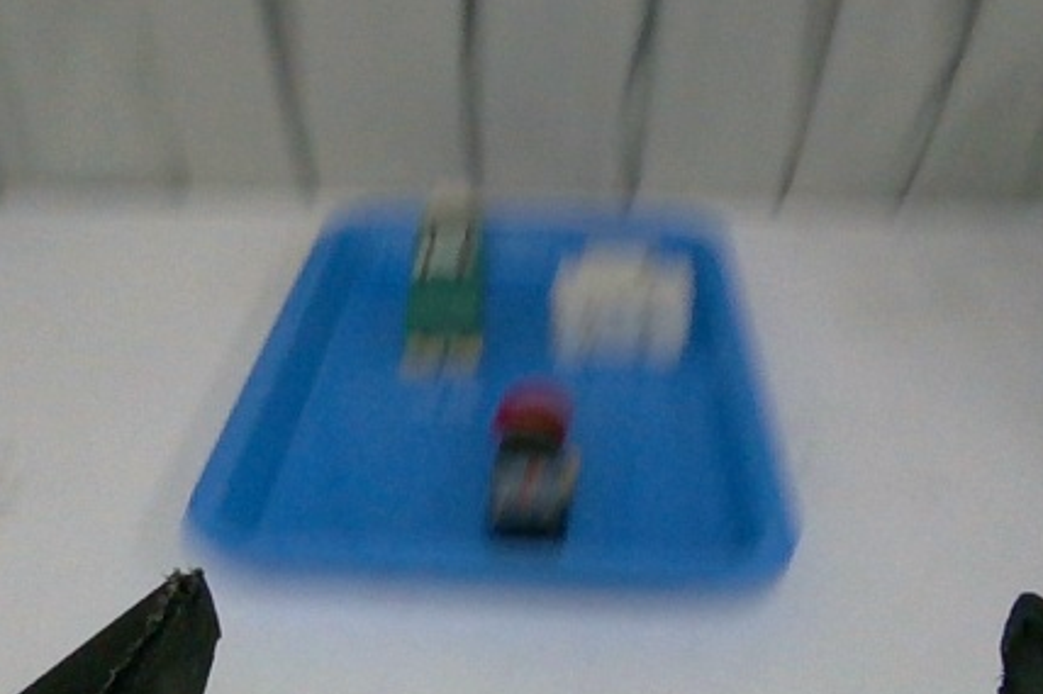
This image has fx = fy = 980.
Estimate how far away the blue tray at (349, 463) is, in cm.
50.0
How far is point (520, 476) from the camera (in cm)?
44.0
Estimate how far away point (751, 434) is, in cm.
47.2
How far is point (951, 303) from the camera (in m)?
0.632
